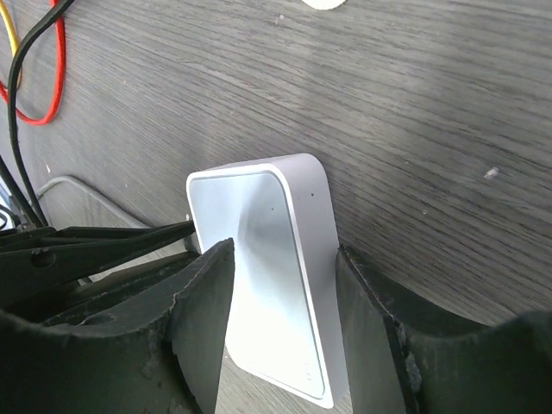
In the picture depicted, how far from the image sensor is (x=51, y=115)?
34.5 centimetres

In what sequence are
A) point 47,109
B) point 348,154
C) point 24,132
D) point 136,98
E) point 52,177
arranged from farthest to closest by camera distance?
point 24,132 > point 52,177 > point 47,109 > point 136,98 > point 348,154

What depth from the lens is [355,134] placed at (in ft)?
0.433

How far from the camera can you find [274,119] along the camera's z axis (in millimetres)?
158

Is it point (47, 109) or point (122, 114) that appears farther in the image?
point (47, 109)

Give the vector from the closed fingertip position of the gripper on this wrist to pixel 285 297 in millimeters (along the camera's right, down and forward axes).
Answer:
(2, 20, 2)

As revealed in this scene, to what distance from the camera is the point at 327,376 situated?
14.8 cm

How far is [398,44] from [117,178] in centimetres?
24.1

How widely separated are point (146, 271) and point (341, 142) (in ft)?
0.400

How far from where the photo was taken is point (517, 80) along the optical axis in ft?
0.306

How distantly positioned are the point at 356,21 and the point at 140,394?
0.119m

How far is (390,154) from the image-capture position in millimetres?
125

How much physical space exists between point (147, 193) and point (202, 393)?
188 mm

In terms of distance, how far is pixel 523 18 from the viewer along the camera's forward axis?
3.51 inches

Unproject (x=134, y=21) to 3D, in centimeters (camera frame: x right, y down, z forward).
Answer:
(-8.0, -10.5, 21.3)

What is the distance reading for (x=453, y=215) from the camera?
0.378 ft

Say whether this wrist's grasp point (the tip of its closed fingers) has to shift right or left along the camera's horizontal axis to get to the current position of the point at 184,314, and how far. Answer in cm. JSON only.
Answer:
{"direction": "left", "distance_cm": 2.2}

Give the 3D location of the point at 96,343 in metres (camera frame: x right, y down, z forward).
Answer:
(-0.022, 0.017, 0.046)

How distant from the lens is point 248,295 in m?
0.171

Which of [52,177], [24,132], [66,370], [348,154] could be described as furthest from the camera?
[24,132]

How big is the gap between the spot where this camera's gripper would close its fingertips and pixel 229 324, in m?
0.066

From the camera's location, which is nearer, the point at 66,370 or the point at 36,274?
the point at 66,370

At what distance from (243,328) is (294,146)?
92 mm

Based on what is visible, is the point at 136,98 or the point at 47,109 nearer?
the point at 136,98

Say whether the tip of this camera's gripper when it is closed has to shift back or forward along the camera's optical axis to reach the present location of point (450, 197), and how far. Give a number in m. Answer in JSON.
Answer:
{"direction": "back", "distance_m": 0.035}

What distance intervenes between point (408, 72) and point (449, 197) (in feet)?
0.134

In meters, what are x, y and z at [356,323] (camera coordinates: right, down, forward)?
(0.022, 0.031, 0.099)
